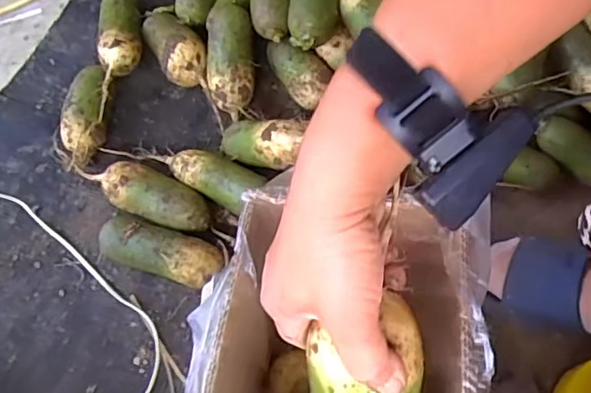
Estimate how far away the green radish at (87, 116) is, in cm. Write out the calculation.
Opposite edges: (88, 65), (79, 167)
True span: about 14.0 cm
Span in the image = sqrt((88 - 79)^2 + (167 - 65)^2) = 102 px
Focal length: about 550 px
Distance = focal length * true span / span in the image = 550 * 14.0 / 102 = 75.5 cm
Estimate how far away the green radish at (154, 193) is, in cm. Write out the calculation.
Opposite edges: (101, 175), (210, 219)
True span: about 15.1 cm
Span in the image = sqrt((210 - 101)^2 + (219 - 175)^2) = 118 px
Distance = focal length * true span / span in the image = 550 * 15.1 / 118 = 70.4 cm
